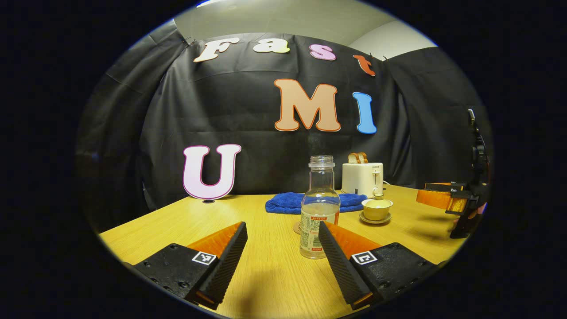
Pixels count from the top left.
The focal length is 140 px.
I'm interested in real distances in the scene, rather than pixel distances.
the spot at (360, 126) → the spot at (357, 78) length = 381 millimeters.
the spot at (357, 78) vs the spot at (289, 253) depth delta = 444 millimeters.
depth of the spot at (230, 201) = 519 millimeters.
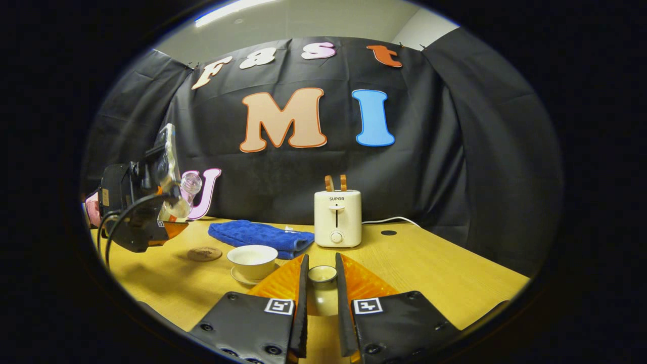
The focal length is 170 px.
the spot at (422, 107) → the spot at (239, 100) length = 883 millimeters.
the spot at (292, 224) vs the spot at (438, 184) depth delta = 162 millimeters.
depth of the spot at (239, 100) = 639 millimeters.
